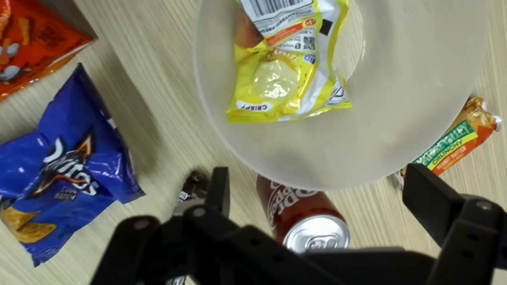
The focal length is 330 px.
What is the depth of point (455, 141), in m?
0.320
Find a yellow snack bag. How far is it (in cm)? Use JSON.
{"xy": [289, 84], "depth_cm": 24.6}
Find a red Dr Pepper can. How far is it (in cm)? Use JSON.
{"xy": [307, 223], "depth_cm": 23.8}
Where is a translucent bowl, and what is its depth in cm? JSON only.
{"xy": [412, 39], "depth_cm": 28.3}
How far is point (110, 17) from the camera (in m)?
0.258
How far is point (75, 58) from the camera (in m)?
0.264
